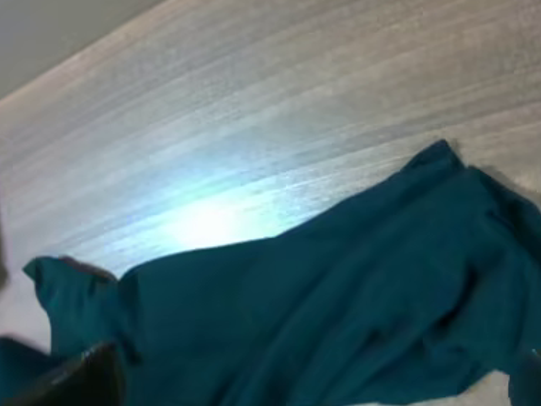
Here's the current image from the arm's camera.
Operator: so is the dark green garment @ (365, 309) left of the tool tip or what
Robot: nope
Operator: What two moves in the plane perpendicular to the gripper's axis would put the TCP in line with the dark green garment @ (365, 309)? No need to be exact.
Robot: 1 in right / 6 in down
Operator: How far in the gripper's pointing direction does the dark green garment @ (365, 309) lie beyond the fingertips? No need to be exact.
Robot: 8 in
